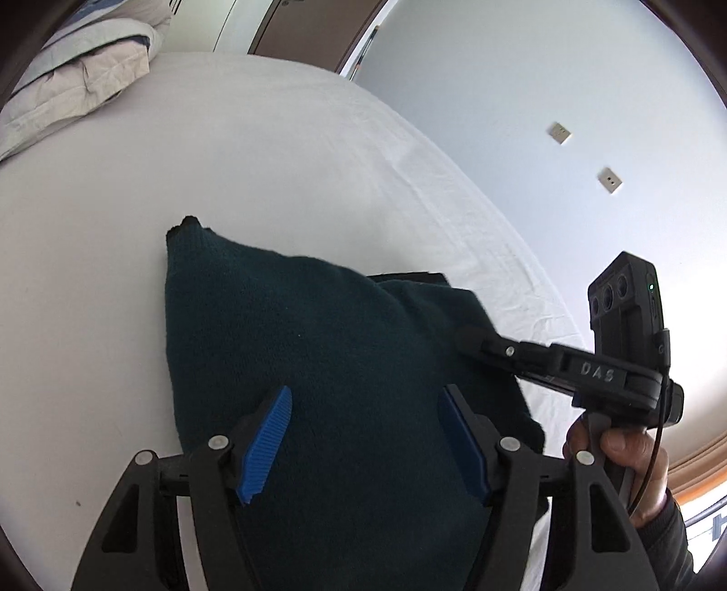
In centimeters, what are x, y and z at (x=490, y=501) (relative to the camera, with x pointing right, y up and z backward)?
(3.6, -5.3, -5.9)

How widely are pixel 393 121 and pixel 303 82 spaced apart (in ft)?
0.952

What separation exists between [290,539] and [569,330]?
0.524 metres

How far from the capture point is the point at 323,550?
0.099 m

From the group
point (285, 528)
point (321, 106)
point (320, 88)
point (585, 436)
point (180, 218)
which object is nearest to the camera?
point (285, 528)

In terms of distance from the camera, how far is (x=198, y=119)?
276mm

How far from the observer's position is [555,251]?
1029 millimetres

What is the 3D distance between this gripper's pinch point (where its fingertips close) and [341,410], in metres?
0.022

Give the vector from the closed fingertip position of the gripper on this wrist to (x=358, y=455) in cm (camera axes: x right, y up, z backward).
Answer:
(-0.3, -3.8, 0.0)

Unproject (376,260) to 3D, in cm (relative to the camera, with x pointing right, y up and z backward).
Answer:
(1.3, 5.3, -27.2)

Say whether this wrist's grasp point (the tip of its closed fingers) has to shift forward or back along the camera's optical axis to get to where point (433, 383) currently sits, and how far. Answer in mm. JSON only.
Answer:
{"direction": "forward", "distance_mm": 43}

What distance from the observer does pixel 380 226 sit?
1.010ft

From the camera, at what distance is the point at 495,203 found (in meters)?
1.220

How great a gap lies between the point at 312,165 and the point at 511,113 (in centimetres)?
134.3

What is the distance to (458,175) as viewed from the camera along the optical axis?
57.0 centimetres

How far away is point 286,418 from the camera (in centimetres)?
11.8

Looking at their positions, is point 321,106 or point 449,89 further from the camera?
point 449,89

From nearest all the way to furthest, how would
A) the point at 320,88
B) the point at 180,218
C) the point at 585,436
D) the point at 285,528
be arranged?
the point at 285,528 → the point at 585,436 → the point at 180,218 → the point at 320,88

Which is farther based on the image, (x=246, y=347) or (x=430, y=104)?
(x=430, y=104)

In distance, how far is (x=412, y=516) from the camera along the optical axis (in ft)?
0.404

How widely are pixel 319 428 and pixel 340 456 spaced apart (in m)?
0.018

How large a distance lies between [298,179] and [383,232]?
11.8 centimetres

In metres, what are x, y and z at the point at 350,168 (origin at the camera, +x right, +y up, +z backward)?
(-0.019, 0.207, -0.357)

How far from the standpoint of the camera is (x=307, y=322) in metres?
0.161

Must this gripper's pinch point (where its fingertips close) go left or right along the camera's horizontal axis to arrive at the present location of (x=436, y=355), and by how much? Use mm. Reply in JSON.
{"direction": "right", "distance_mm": 51}

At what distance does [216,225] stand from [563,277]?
1.324 m

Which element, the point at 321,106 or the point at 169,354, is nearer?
the point at 169,354
